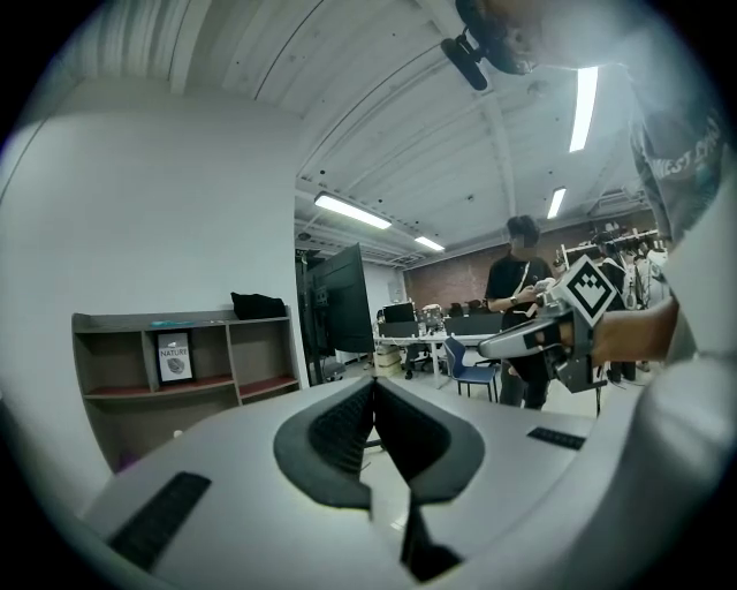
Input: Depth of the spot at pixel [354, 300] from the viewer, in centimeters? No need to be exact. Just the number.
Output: 114
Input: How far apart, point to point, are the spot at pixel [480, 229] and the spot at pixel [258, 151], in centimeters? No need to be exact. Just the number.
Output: 471
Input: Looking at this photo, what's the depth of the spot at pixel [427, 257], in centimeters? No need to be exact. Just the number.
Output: 502
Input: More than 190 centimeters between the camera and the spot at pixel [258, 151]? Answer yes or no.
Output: no
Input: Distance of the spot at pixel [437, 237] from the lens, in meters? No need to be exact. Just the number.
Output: 4.27
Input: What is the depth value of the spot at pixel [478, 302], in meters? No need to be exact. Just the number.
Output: 2.98
